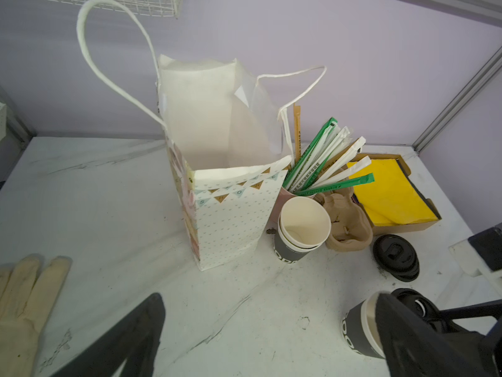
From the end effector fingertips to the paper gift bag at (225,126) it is 39 cm.
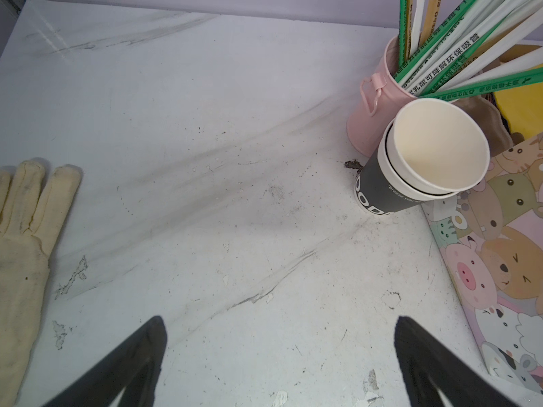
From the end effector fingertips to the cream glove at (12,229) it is 35 cm.
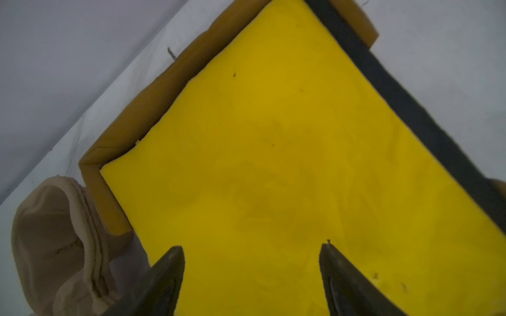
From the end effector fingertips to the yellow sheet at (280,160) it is 5 cm.
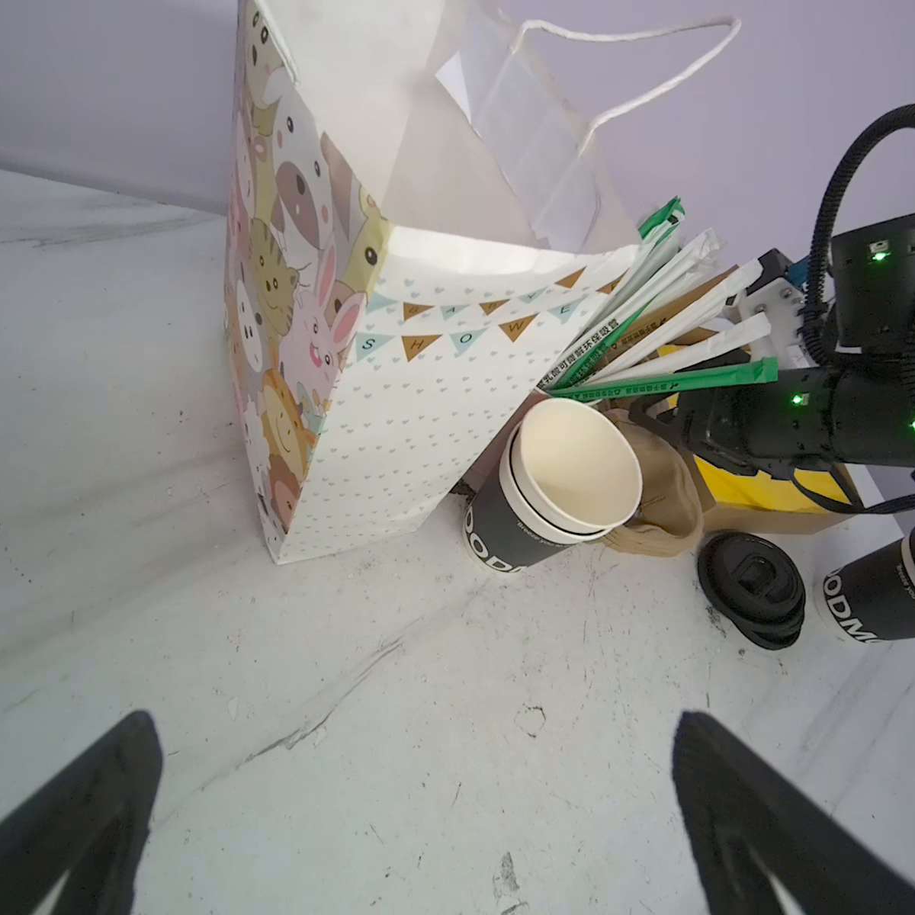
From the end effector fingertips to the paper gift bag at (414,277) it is 12 cm.
